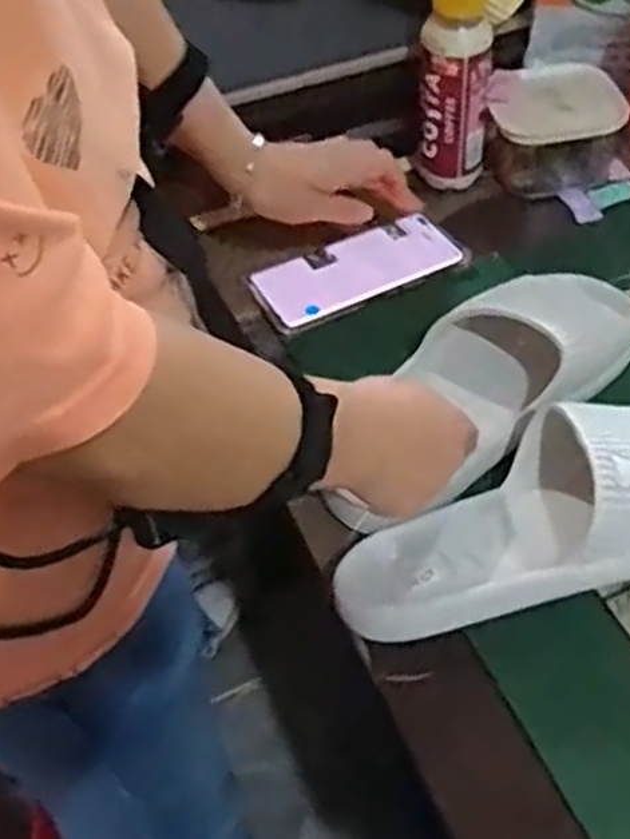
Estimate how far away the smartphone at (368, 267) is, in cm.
73.2
